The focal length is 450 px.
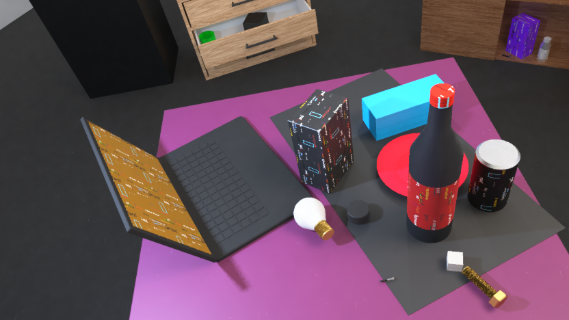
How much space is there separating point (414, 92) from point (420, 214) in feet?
1.045

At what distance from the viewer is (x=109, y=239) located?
5.972ft

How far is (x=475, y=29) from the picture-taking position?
2.088 m

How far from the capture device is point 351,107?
1039mm

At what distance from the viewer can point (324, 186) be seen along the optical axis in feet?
2.853

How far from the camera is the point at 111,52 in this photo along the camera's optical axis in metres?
2.319

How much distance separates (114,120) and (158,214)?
5.715 ft

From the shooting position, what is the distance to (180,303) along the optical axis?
77.6 cm

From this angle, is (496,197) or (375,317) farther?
(496,197)

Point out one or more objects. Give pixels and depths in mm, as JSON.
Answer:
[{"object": "box", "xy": [399, 108], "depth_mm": 916}, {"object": "can", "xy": [492, 175], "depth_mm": 718}, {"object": "laptop", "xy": [199, 189], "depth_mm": 931}]

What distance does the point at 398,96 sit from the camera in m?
0.941

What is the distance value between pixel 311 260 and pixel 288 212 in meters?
0.107

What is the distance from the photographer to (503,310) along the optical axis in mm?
676

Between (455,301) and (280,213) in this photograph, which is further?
(280,213)

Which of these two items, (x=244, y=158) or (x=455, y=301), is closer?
(x=455, y=301)

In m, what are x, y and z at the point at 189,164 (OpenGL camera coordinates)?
(-0.206, -0.010, -0.986)

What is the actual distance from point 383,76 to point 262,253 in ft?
1.765

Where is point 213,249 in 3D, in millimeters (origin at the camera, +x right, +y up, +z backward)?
(-130, -162, -826)
